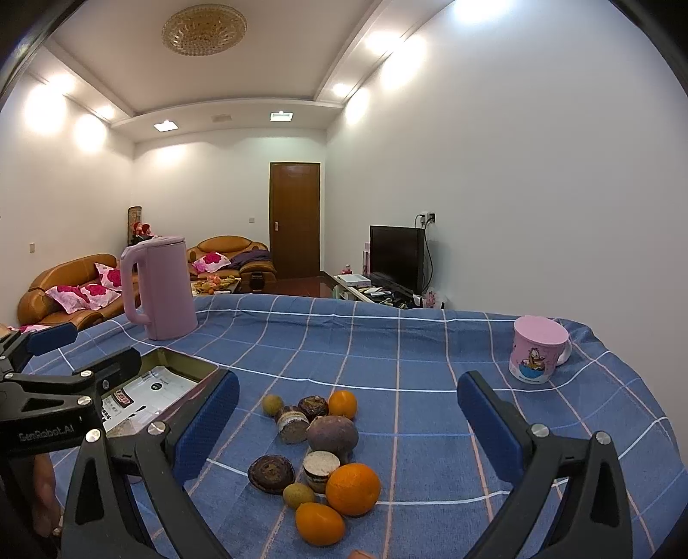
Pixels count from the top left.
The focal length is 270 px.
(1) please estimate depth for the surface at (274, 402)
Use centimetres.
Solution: 29.3 cm
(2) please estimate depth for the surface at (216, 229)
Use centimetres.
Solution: 393.7 cm
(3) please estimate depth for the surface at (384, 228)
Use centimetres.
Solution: 207.7 cm
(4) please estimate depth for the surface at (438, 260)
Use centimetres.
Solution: 168.8 cm
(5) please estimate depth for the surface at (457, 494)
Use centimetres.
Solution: 17.5 cm
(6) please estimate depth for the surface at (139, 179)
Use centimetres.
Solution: 318.9 cm
